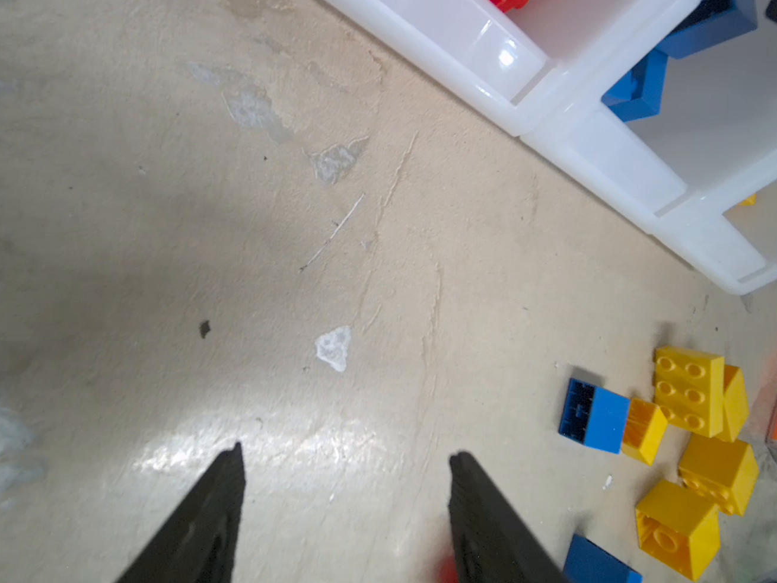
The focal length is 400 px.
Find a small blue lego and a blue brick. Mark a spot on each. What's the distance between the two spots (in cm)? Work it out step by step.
Small blue lego: at (595, 417), depth ≈ 22.5 cm
Blue brick: at (721, 19), depth ≈ 16.8 cm
Offset across the image ≈ 18.1 cm
Depth offset = 22.5 - 16.8 = 5.7 cm
Straight-line distance = sqrt(offset across the image^2 + depth offset^2) = sqrt(18.1^2 + 5.7^2) = 19.0 cm
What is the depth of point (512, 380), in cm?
21.5
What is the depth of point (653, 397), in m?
0.287
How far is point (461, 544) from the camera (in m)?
0.085
